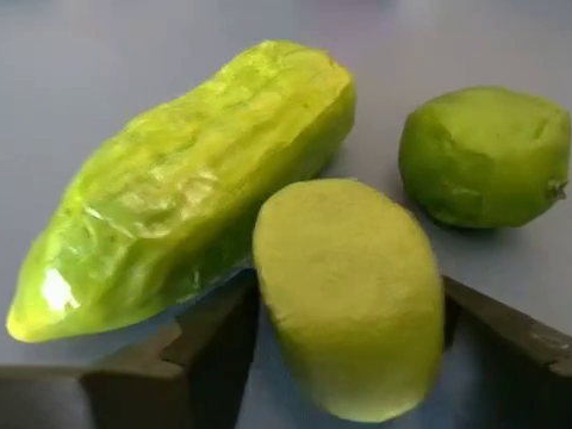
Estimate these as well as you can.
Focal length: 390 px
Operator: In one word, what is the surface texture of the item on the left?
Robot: Wrinkled
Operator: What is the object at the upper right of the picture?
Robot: A round, green, lime-like fruit
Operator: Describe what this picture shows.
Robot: Three green or yellow-green items that look like fruit or vegetables are on a grey surface, with the middle one between dark gripper fingers.
Operator: How far back from the lens is the long green cucumber at (187, 185)? I need it in millimetres. Roughly is fine.
Robot: 96 millimeters
Operator: What's the range from the camera to the spot at (551, 110)? I need it in millimetres. Roughly is fine.
Robot: 112 millimeters
